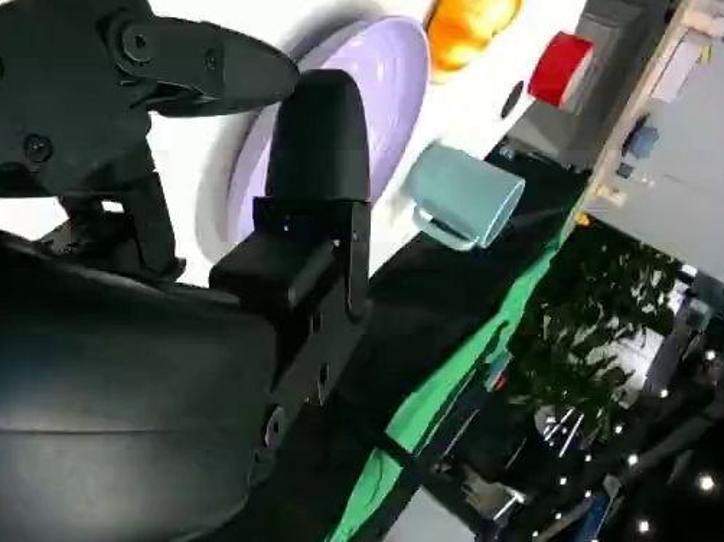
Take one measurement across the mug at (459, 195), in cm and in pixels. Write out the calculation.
Physical size ≈ 9.3 cm
Opposite edges: (437, 240), (478, 159)
Apparent size = √((478 − 437)² + (240 − 159)²) = 91 px
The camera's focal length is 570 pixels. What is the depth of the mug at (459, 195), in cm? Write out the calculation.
Distance from the camera = focal length × physical size / apparent size = 570 × 9.3 / 91 = 58.3 cm
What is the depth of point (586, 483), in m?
4.798
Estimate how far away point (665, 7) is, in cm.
187.6
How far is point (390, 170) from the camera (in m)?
0.458
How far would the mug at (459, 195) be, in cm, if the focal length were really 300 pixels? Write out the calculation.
Distance from the camera = focal length × physical size / apparent size = 300 × 9.3 / 91 = 30.7 cm
